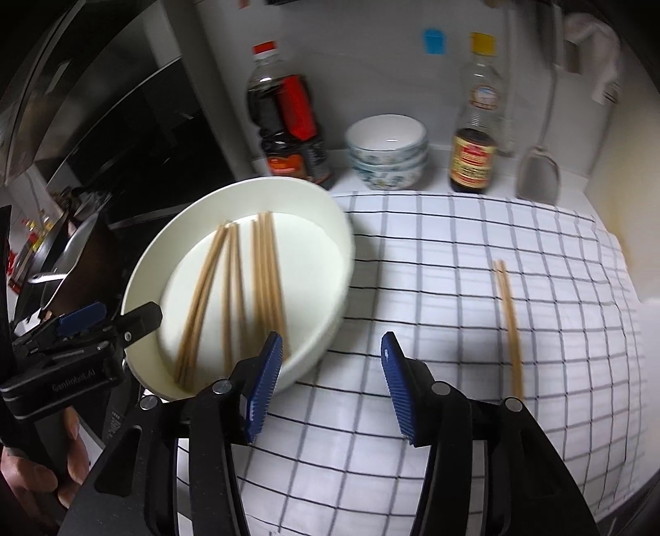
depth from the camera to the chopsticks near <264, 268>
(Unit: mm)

298 mm or so.

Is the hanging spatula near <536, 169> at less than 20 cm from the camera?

no

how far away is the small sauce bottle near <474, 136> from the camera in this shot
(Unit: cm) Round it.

Maybe 27 cm.

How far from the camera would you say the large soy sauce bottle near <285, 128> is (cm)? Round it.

The camera is 31 cm from the large soy sauce bottle near <285, 128>.

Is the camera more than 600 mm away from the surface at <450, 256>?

no

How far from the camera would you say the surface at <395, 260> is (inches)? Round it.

About 12 in from the camera.

